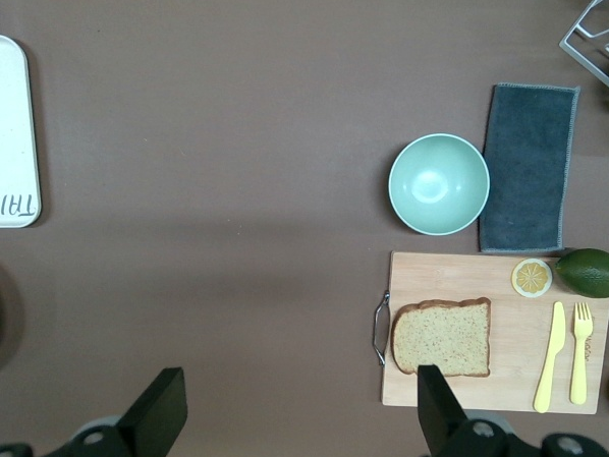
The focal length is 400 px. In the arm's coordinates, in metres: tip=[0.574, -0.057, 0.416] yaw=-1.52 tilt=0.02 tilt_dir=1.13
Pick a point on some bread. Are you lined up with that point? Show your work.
Bread: at (442, 333)
Where the gripper would land: (323, 239)
Error right in the picture ≈ 0.169 m
Error up in the picture ≈ -0.136 m
Picture right, in the arm's axes = (cos(yaw), sin(yaw)) = (cos(-1.52), sin(-1.52)) = (0.051, -0.999)
Picture up, in the arm's axes = (-sin(yaw), cos(yaw)) = (0.999, 0.051)
Move = error right × picture right + error up × picture up = 0.169 × (0.051, -0.999) + (-0.136) × (0.999, 0.051) = (-0.127, -0.176) m
Target = tip + move = (0.574, -0.057) + (-0.127, -0.176) = (0.447, -0.233) m
Distance to move = √((-0.127)² + (-0.176)²) = 0.217 m
Lined up (within 0.02 m)? 0.217 ≥ 0.02, so no
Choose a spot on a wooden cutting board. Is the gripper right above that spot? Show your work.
Wooden cutting board: at (422, 277)
Where the gripper would land: (323, 239)
Error right in the picture ≈ 0.142 m
Error up in the picture ≈ -0.056 m
Picture right, in the arm's axes = (cos(yaw), sin(yaw)) = (cos(-1.52), sin(-1.52)) = (0.051, -0.999)
Picture up, in the arm's axes = (-sin(yaw), cos(yaw)) = (0.999, 0.051)
Move = error right × picture right + error up × picture up = 0.142 × (0.051, -0.999) + (-0.056) × (0.999, 0.051) = (-0.049, -0.145) m
Target = tip + move = (0.574, -0.057) + (-0.049, -0.145) = (0.525, -0.202) m
Distance to move = √((-0.049)² + (-0.145)²) = 0.153 m
Lined up (within 0.02 m)? 0.153 ≥ 0.02, so no
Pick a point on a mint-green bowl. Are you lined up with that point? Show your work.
Mint-green bowl: at (440, 173)
Where the gripper would land: (323, 239)
Error right in the picture ≈ 0.165 m
Error up in the picture ≈ 0.093 m
Picture right, in the arm's axes = (cos(yaw), sin(yaw)) = (cos(-1.52), sin(-1.52)) = (0.051, -0.999)
Picture up, in the arm's axes = (-sin(yaw), cos(yaw)) = (0.999, 0.051)
Move = error right × picture right + error up × picture up = 0.165 × (0.051, -0.999) + 0.093 × (0.999, 0.051) = (0.101, -0.160) m
Target = tip + move = (0.574, -0.057) + (0.101, -0.160) = (0.675, -0.217) m
Distance to move = √(0.101² + (-0.160)²) = 0.189 m
Lined up (within 0.02 m)? 0.189 ≥ 0.02, so no
